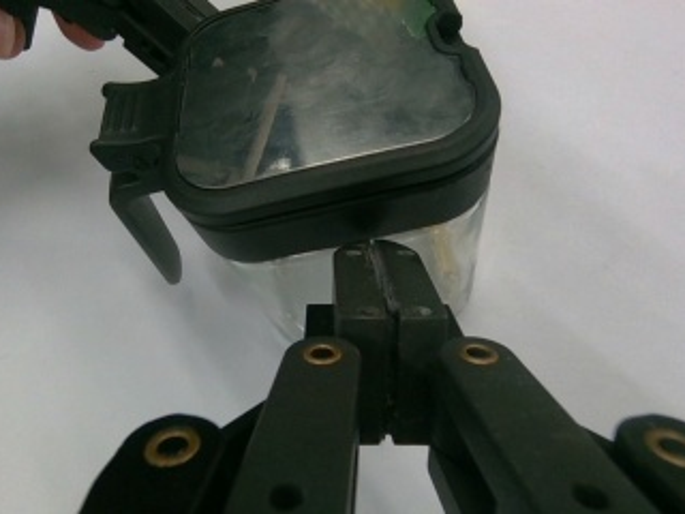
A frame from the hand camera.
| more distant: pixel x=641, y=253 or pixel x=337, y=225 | Pixel x=641, y=253 |
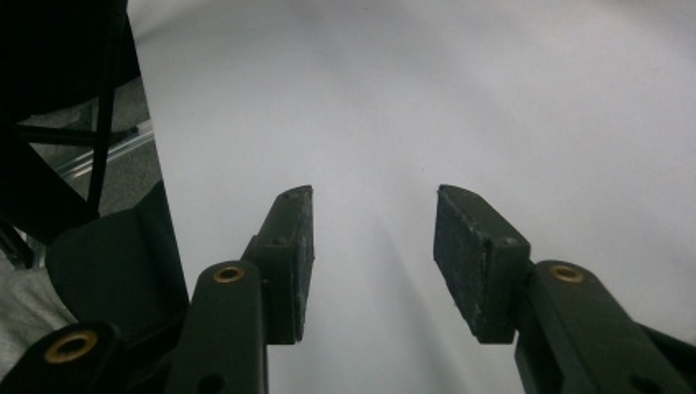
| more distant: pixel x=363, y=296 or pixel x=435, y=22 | Pixel x=435, y=22 |
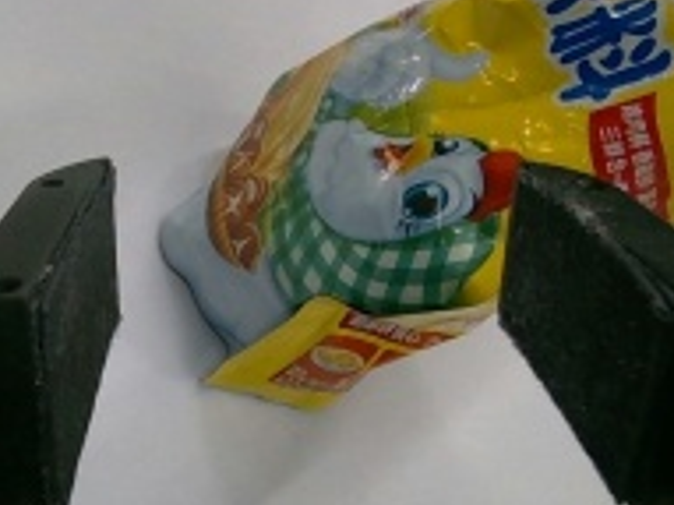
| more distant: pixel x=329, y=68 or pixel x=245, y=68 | Pixel x=245, y=68 |
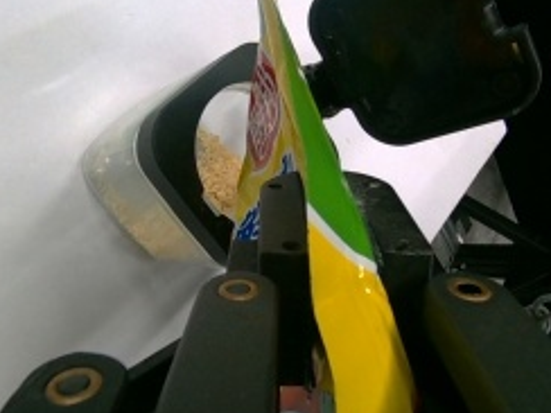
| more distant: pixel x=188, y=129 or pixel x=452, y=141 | Pixel x=452, y=141 |
